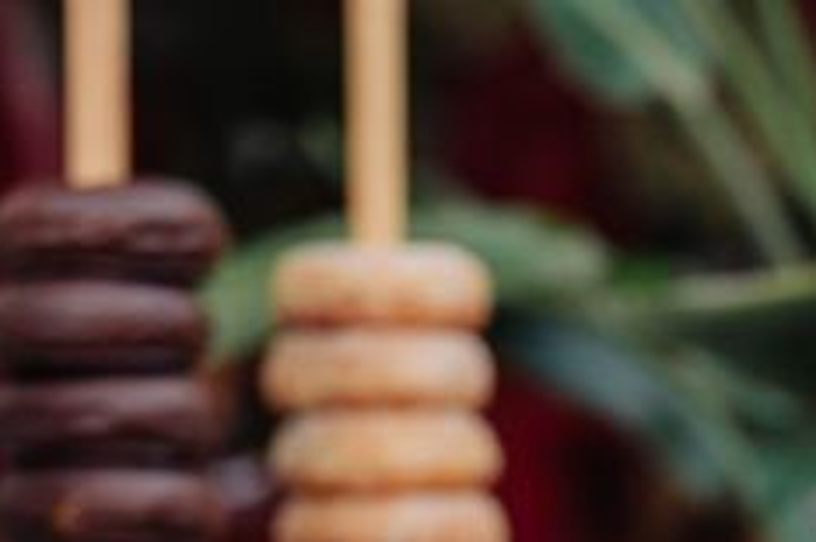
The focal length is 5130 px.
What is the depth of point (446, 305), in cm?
178.8
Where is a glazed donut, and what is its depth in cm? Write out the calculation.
Position in the image: (393, 529)
Edges: (274, 529), (506, 529)
Apparent size = 506 − 274 = 232 px
Real size ≈ 8.1 cm
Depth = focal length × real size / apparent size = 5130 × 8.1 / 232 = 179.1 cm
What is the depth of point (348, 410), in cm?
179.6
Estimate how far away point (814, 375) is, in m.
2.481
